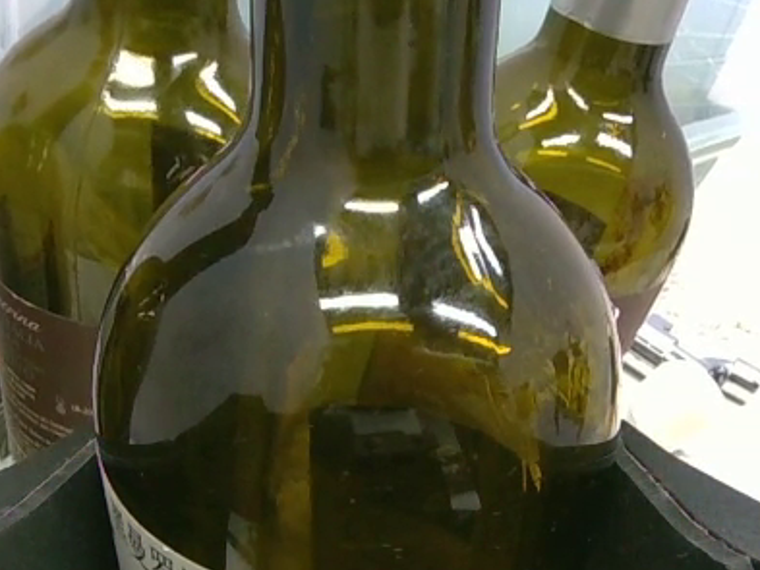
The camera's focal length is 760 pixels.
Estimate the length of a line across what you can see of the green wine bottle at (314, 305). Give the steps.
Actual size ≈ 6.6 cm
Endpoints: (109, 305), (610, 305)
Apparent size = 610 - 109 = 501 px
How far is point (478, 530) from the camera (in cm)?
8.6
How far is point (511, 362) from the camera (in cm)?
8.5
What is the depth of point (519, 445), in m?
0.086
